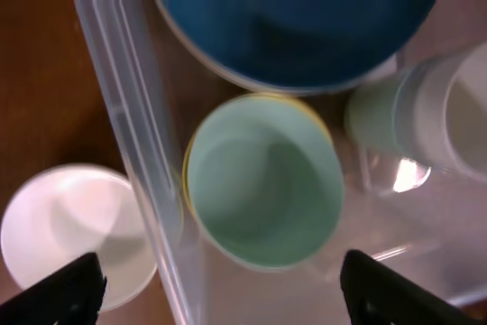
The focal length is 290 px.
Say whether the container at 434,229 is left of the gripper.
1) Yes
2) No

2

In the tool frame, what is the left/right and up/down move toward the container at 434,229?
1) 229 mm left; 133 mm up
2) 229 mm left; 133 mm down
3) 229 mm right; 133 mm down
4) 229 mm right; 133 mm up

3

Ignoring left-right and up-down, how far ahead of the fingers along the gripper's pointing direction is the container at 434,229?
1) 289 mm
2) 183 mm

2

